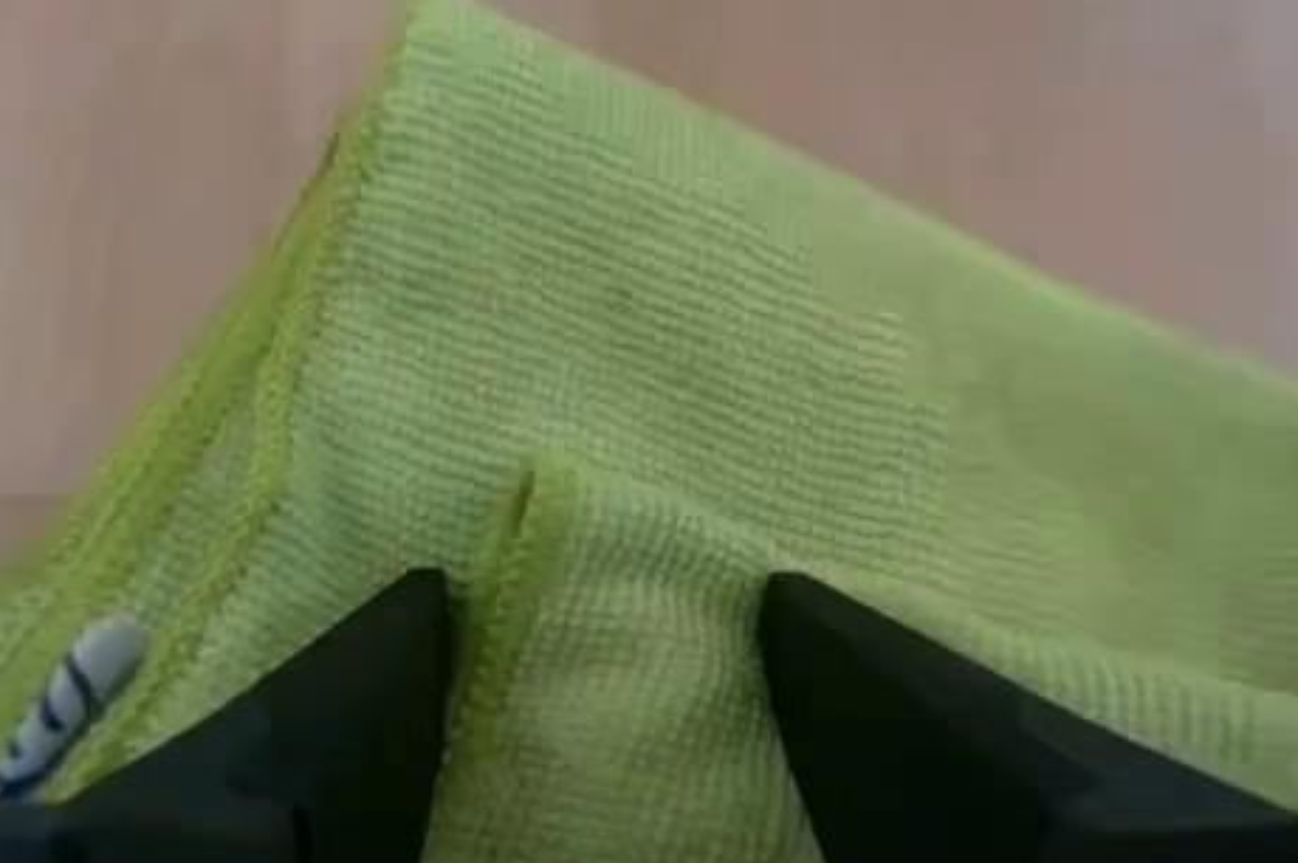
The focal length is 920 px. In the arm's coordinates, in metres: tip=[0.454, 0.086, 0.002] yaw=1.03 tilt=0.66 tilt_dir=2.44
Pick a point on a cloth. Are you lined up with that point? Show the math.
Cloth: pixel (610, 689)
Where the gripper would land, going straight down: (628, 608)
Gap right in the image ~ -0.002 m
Gap up in the image ~ -0.010 m
Image right, in the arm's axes = (cos(yaw), sin(yaw)) = (cos(1.03), sin(1.03)) = (0.515, 0.857)
Image up, in the arm's axes = (-sin(yaw), cos(yaw)) = (-0.857, 0.515)
Move = gap right * image right + gap up * image up = -0.002 * (0.515, 0.857) + (-0.010) * (-0.857, 0.515) = (0.008, -0.007) m
New position = tip + move = (0.454, 0.086) + (0.008, -0.007) = (0.462, 0.079) m
Length of the move = sqrt(0.008**2 + (-0.007)**2) = 0.011 m
Lined up (within 0.02 m)? 0.011 < 0.02, so yes
